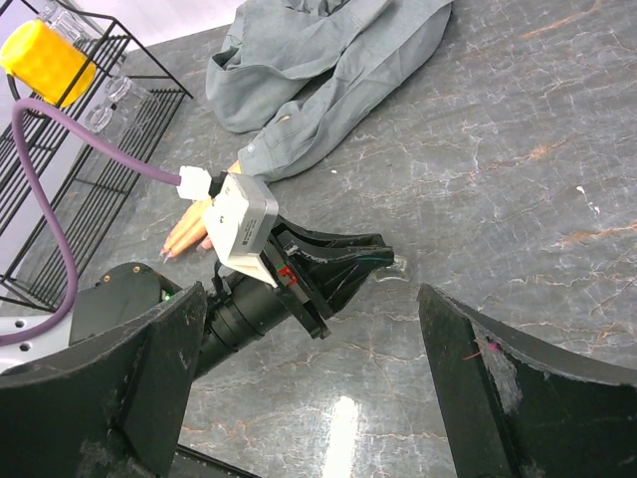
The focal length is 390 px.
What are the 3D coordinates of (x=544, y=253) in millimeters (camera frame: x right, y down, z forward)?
(212, 13, 358)

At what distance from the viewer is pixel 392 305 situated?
39.8 cm

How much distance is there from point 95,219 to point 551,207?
2.224 ft

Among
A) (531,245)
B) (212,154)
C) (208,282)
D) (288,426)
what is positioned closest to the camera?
(531,245)

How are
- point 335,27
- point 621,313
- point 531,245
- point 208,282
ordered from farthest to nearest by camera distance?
point 335,27 > point 208,282 > point 531,245 > point 621,313

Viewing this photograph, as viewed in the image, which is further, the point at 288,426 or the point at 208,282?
the point at 208,282

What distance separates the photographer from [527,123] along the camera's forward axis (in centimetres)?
41.7

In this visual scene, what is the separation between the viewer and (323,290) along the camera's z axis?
1.070 feet

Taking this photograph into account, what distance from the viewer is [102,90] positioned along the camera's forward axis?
661 millimetres

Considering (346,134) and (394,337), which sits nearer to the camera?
(394,337)

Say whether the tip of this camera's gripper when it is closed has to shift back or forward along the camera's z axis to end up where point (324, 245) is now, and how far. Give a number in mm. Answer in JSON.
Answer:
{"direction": "forward", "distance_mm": 180}

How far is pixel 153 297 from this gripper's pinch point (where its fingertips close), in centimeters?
13.2

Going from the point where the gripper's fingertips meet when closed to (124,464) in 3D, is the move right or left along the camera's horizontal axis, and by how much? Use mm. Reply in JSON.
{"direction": "left", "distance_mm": 41}

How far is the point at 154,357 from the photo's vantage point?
10.0 cm

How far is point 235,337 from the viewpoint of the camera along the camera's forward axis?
0.298 metres

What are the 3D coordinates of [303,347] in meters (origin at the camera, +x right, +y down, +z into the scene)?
(-0.015, 0.115, 0.419)

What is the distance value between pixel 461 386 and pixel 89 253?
2.218 ft

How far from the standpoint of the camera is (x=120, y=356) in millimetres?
84

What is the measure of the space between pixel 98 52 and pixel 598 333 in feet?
2.497

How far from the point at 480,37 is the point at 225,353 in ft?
1.584

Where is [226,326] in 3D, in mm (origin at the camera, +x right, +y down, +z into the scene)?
(-68, 65, 294)

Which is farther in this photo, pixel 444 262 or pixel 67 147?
pixel 67 147

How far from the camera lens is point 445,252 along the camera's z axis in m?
0.397

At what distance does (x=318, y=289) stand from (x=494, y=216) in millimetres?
202

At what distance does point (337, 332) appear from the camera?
41.0cm

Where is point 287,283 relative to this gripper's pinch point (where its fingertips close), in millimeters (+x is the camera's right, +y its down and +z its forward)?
(-19, 10, 125)

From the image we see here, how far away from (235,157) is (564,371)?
56.6 centimetres
